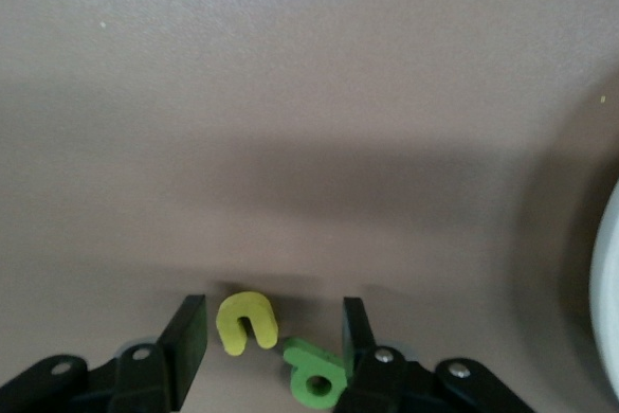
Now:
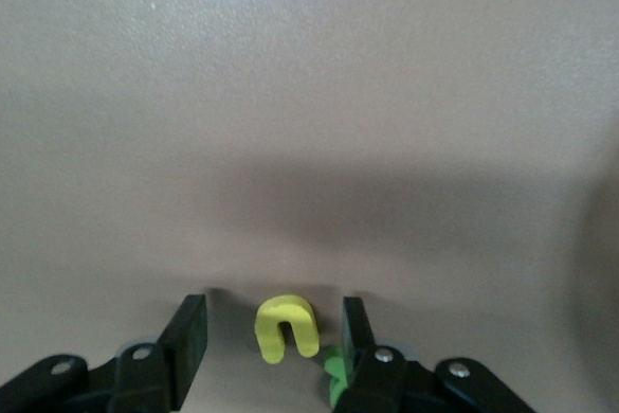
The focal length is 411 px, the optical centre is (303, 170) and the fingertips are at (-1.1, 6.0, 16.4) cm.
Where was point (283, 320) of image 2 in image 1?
[243, 314]
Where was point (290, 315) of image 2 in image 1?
[249, 308]
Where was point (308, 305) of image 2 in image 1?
[268, 299]
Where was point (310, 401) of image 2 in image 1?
[274, 391]
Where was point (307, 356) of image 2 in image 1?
[266, 347]
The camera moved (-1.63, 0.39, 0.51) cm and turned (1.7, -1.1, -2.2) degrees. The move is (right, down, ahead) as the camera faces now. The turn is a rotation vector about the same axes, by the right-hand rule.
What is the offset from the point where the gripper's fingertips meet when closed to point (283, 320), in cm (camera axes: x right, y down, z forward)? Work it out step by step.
Match in image 1: (243, 314)
Lens distortion: small
Corrected for the turn = (243, 314) rotated by (-1.7, 1.1, 2.2) degrees = (245, 325)
Disparity in x = 245 - 283 = -38 px
Pixels from centre = 245 - 303 = -58 px
Depth = (focal length × move right - pixels from centre × move ahead) / disparity = (411 × (-1.63) - (-58) × 0.51) / (-38) = (-669.93 - (-29.58)) / (-38) = -640.35 / (-38) = 16.9 cm
Right of the camera = (x - centre x) × depth / focal length = (283 - 303) × 16.9 / 411 = -0.8 cm
Down from the camera = (y - centre y) × depth / focal length = (320 - 170) × 16.9 / 411 = 6.2 cm
From the fingertips = (right, down, depth) - fingertips = (-0.8, 6.2, 16.9) - (-1.1, 6.0, 16.4) = (0.3, 0.2, 0.5) cm
Between the fingers? yes
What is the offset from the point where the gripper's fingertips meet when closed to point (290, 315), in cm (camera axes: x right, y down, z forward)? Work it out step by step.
Match in image 1: (249, 308)
Lens distortion: small
Corrected for the turn = (249, 308) rotated by (-1.7, 1.1, 2.2) degrees = (251, 319)
Disparity in x = 251 - 290 = -39 px
Pixels from centre = 251 - 303 = -52 px
Depth = (focal length × move right - pixels from centre × move ahead) / disparity = (411 × (-1.63) - (-52) × 0.51) / (-39) = (-669.93 - (-26.52)) / (-39) = -643.41 / (-39) = 16.5 cm
Right of the camera = (x - centre x) × depth / focal length = (290 - 303) × 16.5 / 411 = -0.5 cm
Down from the camera = (y - centre y) × depth / focal length = (315 - 170) × 16.5 / 411 = 5.8 cm
From the fingertips = (right, down, depth) - fingertips = (-0.5, 5.8, 16.5) - (-1.1, 6.0, 16.4) = (0.6, -0.2, 0.1) cm
Between the fingers? yes
